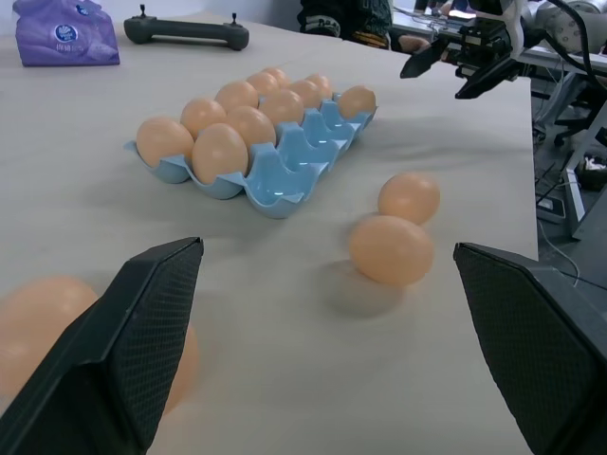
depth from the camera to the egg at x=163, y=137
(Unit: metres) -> Approximately 0.258 m
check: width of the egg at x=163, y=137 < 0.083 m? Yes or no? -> Yes
